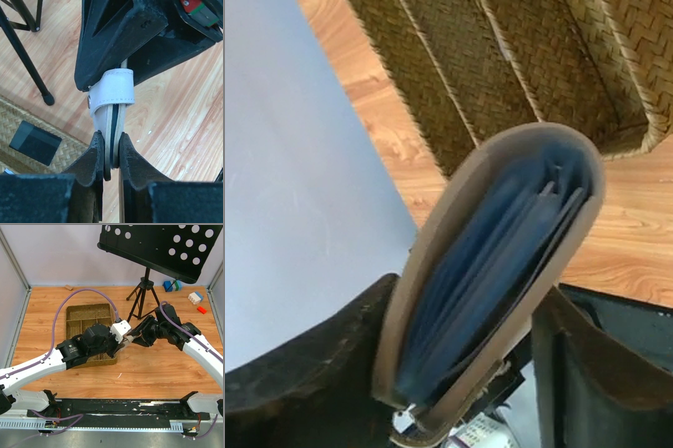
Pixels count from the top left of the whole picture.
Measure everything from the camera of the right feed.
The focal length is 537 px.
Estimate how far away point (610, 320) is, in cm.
51.8
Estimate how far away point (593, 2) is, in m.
0.33
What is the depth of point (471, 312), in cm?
11.5
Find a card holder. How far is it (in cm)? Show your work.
Location: (492, 255)
Edges: (397, 410), (566, 126)
Size in pixels = √((566 - 397)² + (410 - 126)²) = 330 px
True size ≈ 7.1 cm
Distance from the camera = focal length × true size / size in pixels = 537 × 7.1 / 330 = 11.6 cm
